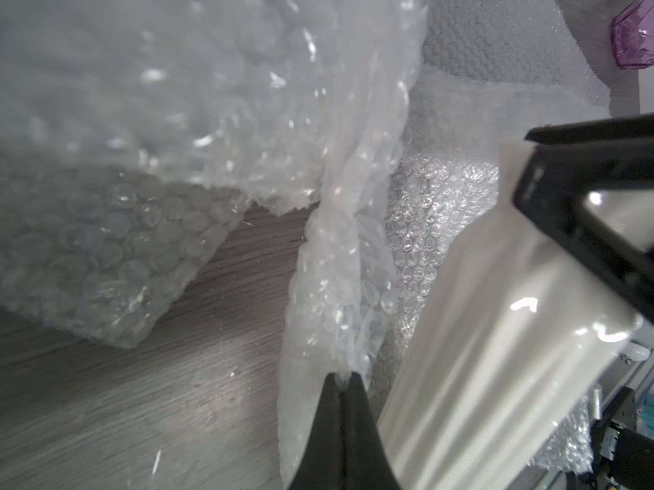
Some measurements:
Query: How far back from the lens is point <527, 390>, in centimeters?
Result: It's about 10 centimeters away.
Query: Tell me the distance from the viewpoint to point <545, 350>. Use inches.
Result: I'd estimate 4 inches.
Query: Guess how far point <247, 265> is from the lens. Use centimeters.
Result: Roughly 14 centimeters from the viewpoint.
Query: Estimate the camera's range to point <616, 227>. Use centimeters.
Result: It's roughly 8 centimeters from the lens.
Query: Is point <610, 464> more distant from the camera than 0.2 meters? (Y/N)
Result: Y
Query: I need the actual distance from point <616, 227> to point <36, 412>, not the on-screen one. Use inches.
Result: Close to 8 inches.
